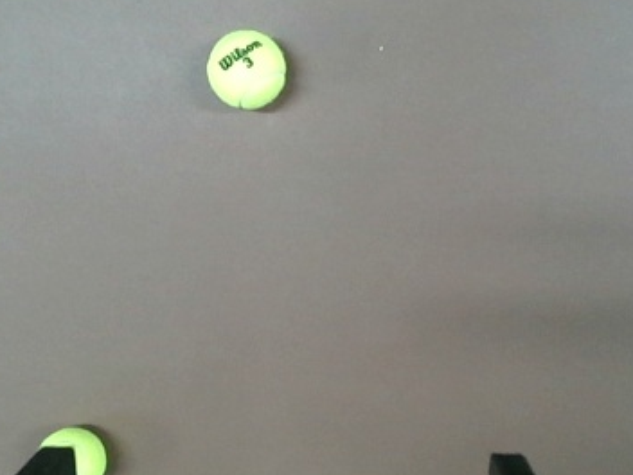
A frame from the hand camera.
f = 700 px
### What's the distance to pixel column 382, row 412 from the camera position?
704 millimeters

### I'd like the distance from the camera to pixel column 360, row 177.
668 millimeters

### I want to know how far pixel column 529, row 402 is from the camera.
694 millimeters

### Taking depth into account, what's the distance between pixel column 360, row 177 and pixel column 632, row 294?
287 millimeters

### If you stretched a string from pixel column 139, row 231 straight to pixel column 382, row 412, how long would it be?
303 millimeters

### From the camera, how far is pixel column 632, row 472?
699 millimeters

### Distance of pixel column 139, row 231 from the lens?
690 millimeters

